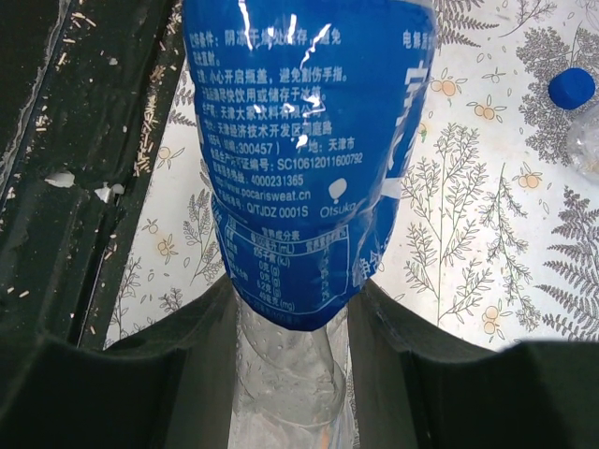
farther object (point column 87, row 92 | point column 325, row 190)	Point column 87, row 92
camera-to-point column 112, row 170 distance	9.7 inches
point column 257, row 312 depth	3.4 inches
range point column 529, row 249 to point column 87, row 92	13.1 inches
